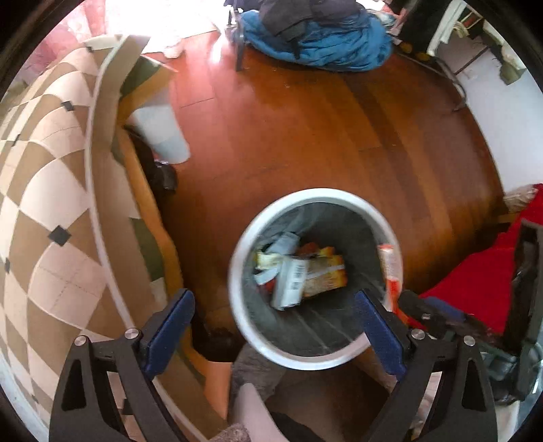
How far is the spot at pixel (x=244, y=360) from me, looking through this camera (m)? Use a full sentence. The spot at pixel (x=244, y=360) appears at a camera distance of 0.421 meters.
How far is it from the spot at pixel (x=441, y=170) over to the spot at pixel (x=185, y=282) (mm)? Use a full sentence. A straight line from the spot at pixel (x=441, y=170) to the spot at pixel (x=185, y=282) would be 1040 millimeters long.
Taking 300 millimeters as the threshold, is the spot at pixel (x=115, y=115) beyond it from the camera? no
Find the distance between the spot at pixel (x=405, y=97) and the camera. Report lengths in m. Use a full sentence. The spot at pixel (x=405, y=97) has a depth from the camera of 0.680 meters.
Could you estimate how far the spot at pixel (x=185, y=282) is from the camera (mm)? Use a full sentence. Seen from the camera, the spot at pixel (x=185, y=282) lies at a depth of 483 millimeters.
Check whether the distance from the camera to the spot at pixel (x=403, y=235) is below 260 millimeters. no
